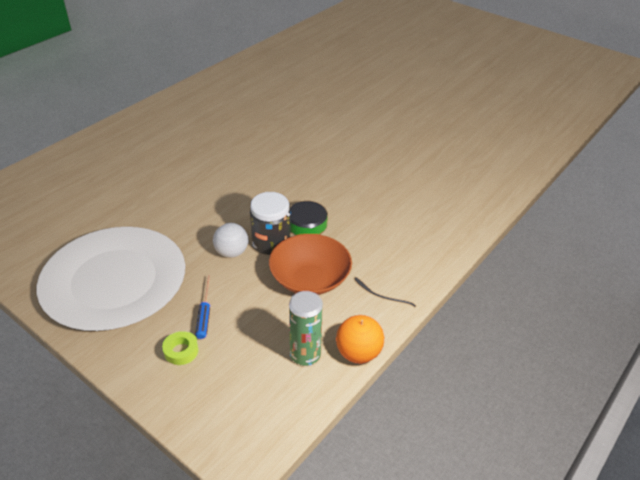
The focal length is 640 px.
Query: How wide does the hand have to open to take the ball?
a) 0.11 m
b) 0.06 m
Result: b
Query: What is the depth value of the bowl at pixel 311,263?
a) 0.56 m
b) 1.24 m
Result: b
